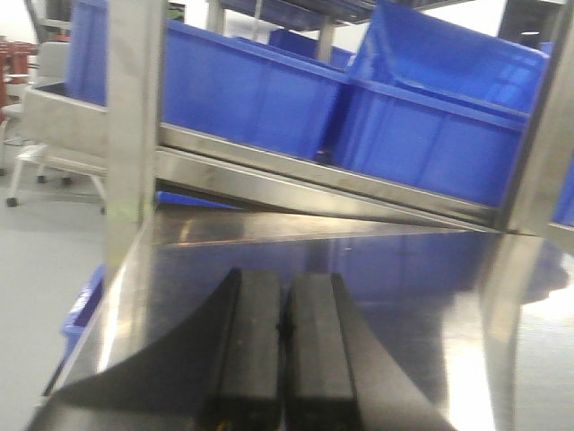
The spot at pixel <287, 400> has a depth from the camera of 3.0 inches.
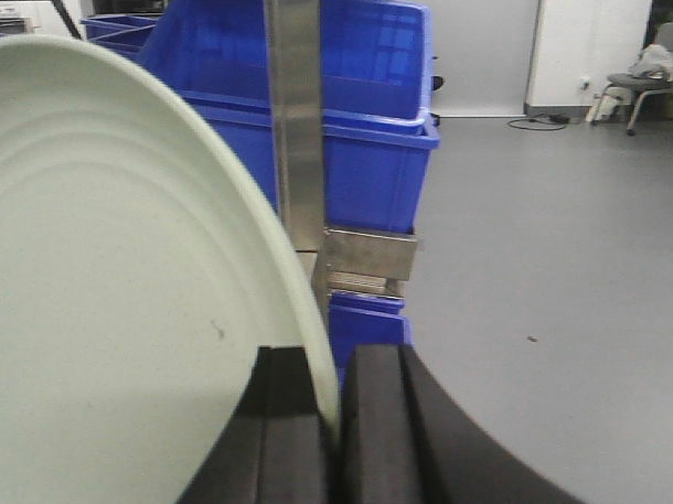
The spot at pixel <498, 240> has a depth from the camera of 98.9 inches.
